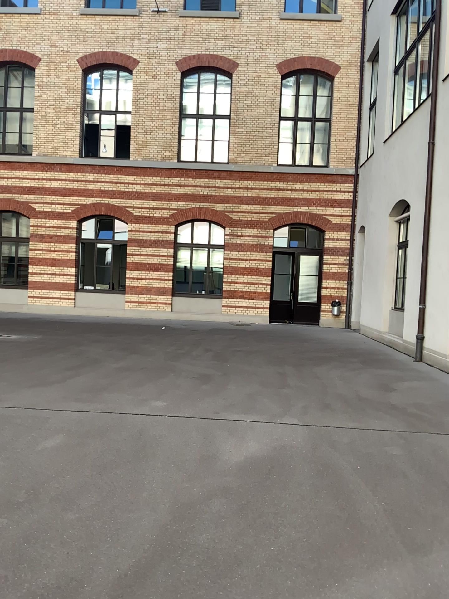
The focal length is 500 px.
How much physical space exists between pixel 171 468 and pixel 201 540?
950 millimetres

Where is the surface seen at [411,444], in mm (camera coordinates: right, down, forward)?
(1613, 1272, 4324)

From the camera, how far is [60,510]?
289 centimetres

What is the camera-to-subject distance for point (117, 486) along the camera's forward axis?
10.6 ft

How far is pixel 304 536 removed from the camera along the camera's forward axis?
8.96ft

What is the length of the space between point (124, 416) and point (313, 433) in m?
1.75

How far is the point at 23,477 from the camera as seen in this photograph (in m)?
3.30

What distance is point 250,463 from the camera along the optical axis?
3715 millimetres

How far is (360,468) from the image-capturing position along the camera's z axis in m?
3.73

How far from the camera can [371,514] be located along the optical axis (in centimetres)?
300

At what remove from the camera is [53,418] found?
14.7 feet

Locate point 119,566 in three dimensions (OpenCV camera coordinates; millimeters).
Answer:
(-510, 1289, 2395)

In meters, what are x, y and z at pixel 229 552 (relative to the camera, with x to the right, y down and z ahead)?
(0.02, 1.30, 2.55)

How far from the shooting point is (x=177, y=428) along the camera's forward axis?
14.5 feet
